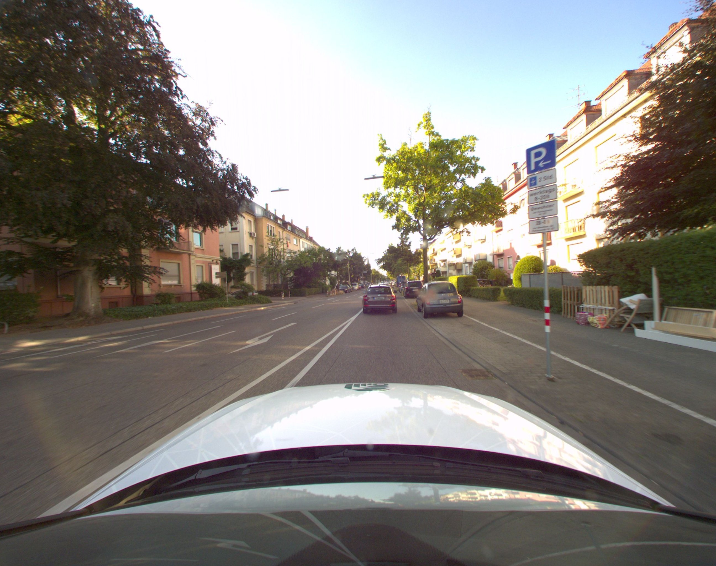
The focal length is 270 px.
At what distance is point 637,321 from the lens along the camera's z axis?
6.65 m

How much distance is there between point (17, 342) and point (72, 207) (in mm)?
5617

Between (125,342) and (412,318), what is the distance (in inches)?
404

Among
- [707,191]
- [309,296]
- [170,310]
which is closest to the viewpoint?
[707,191]

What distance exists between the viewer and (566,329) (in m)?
7.46

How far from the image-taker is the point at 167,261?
74.5ft

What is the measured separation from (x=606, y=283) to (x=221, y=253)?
39.4 meters

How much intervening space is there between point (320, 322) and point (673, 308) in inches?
394

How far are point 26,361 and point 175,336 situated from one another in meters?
3.21

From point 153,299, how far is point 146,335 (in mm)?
10655

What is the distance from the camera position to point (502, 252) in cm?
3193

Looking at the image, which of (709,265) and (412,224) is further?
(412,224)

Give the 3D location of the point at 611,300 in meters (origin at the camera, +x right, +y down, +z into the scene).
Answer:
(7.12, 0.55, 7.68)

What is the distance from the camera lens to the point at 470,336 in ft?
23.9

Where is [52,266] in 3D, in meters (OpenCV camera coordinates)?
(-14.93, -0.72, 12.89)

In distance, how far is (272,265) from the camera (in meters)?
40.0

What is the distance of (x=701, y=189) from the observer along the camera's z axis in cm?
720

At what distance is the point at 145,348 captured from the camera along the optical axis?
733 cm

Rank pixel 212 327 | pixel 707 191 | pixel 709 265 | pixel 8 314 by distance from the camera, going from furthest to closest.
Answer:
pixel 8 314
pixel 212 327
pixel 707 191
pixel 709 265

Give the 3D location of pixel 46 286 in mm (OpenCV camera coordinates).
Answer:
(-17904, 278, 15155)

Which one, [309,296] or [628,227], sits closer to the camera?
[628,227]

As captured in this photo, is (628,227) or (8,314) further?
(8,314)

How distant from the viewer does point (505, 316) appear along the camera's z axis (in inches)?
408
